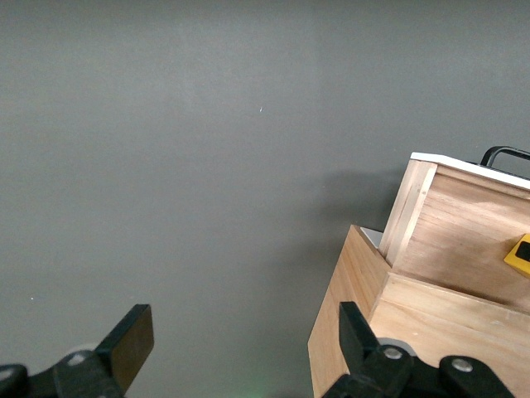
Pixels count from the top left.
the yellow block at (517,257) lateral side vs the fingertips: right
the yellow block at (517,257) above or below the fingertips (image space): above
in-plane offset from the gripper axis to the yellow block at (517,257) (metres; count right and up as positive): [0.339, -0.032]
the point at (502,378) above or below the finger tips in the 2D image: below
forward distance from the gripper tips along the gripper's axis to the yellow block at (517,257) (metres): 0.253
